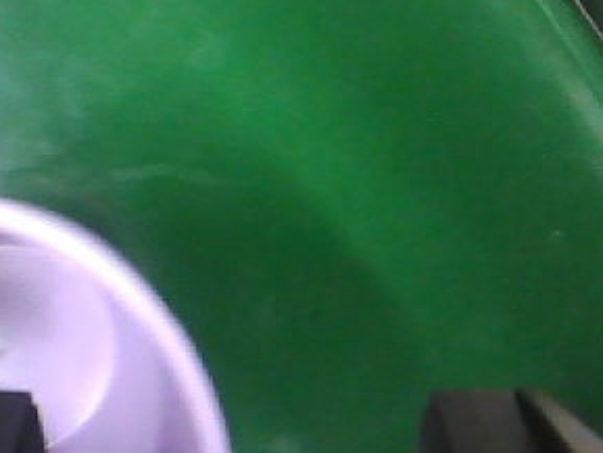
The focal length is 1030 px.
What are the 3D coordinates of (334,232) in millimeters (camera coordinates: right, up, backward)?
(7, -1, -231)

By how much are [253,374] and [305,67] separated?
0.227ft

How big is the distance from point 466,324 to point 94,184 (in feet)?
0.292

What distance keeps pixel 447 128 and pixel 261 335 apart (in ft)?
0.204

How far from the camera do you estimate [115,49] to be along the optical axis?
0.724 ft

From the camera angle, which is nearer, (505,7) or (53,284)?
(53,284)

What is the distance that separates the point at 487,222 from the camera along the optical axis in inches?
9.32

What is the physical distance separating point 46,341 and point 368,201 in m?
0.076

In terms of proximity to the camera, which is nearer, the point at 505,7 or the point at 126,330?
the point at 126,330

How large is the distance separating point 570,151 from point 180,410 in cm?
13.4

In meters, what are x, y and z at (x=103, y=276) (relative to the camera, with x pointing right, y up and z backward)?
(-0.024, -0.006, -0.122)

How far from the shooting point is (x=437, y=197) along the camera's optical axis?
0.234 m

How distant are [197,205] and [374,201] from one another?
4.0 centimetres

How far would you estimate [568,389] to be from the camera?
242mm

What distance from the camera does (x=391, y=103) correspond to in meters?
0.231

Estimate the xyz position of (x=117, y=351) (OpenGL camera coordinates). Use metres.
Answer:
(-0.038, -0.026, -0.212)

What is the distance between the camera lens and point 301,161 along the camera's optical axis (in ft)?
0.750

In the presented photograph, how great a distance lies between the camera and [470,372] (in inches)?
9.39

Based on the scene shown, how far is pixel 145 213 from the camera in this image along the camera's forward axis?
0.225m

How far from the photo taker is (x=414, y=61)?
231 mm
